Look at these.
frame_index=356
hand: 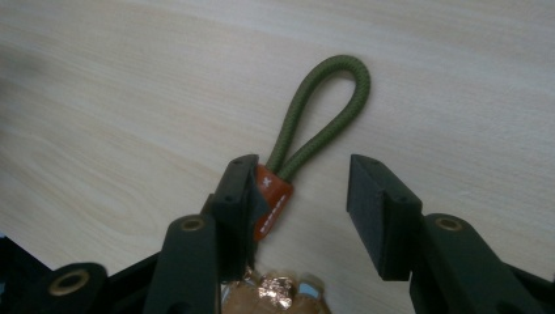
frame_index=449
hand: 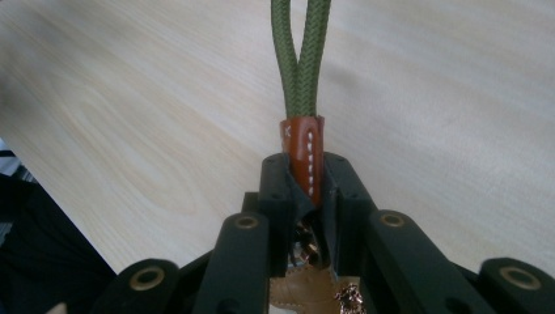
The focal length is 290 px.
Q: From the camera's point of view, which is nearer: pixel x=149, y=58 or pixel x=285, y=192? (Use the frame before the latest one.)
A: pixel x=285, y=192
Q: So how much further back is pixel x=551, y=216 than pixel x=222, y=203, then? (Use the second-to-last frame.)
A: 1.6 inches
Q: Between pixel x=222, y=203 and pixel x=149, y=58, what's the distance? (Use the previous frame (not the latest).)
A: 5.7 inches
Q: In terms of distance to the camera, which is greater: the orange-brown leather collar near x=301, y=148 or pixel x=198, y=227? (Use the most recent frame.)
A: pixel x=198, y=227
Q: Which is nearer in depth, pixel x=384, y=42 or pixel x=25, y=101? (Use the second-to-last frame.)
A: pixel x=384, y=42
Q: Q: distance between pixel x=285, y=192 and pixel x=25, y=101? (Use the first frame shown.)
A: 8.4 inches
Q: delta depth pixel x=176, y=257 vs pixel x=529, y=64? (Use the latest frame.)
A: 1.6 inches
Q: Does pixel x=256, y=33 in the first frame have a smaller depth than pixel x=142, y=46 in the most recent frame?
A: yes
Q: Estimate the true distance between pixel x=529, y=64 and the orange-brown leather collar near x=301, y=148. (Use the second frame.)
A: 4.5 inches
